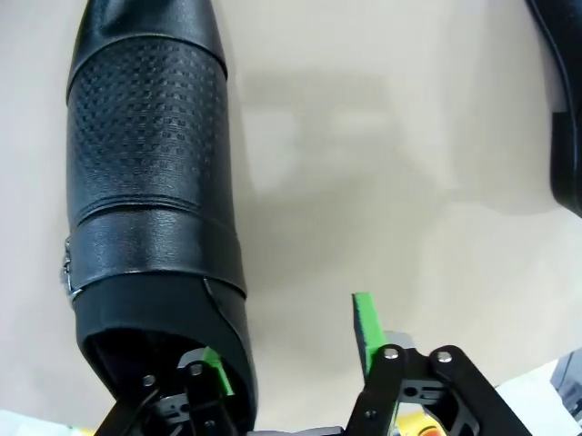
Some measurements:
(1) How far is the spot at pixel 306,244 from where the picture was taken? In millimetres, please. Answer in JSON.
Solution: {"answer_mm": 193}
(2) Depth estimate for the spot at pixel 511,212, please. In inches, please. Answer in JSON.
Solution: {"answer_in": 8}
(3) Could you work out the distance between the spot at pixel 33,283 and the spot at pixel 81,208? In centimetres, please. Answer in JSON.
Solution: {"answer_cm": 15}
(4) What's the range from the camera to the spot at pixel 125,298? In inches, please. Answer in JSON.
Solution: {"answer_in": 4}
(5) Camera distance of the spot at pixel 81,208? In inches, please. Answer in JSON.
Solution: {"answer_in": 4}
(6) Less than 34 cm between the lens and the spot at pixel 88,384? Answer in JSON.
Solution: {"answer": true}
